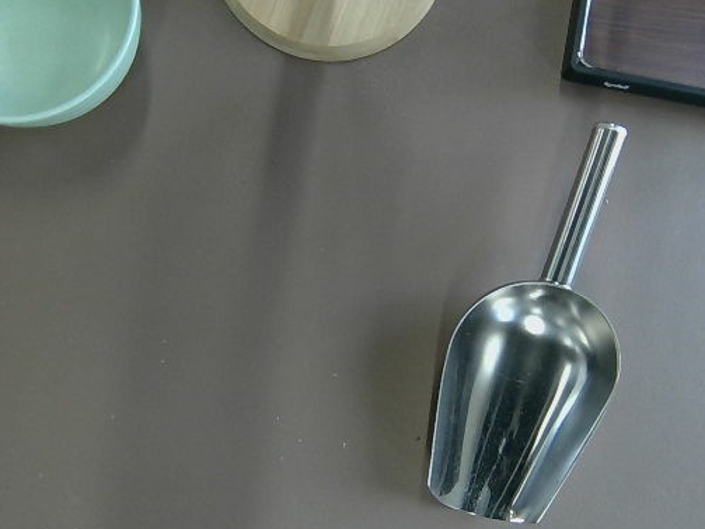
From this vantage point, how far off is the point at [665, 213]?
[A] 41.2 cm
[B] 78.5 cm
[A]
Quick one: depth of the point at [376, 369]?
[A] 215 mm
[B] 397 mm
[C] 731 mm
[B]
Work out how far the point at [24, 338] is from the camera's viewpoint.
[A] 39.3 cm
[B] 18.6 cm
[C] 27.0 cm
[A]
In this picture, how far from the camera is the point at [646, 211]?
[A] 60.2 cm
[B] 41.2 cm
[B]
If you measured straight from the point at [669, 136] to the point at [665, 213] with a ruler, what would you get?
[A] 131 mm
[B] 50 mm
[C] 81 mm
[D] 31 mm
[B]
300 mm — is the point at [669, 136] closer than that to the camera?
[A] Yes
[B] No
[B]
